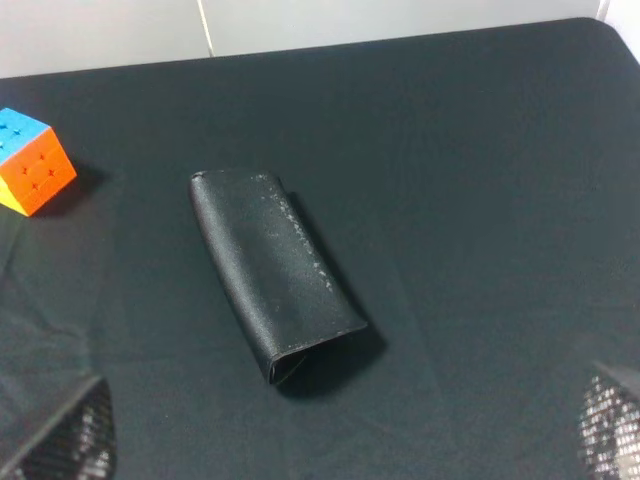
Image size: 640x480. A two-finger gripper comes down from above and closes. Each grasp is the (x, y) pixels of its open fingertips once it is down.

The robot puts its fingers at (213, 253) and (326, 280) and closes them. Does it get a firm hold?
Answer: No

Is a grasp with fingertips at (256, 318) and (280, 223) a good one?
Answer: No

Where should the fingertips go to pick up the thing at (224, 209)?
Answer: [[209, 289], [324, 244]]

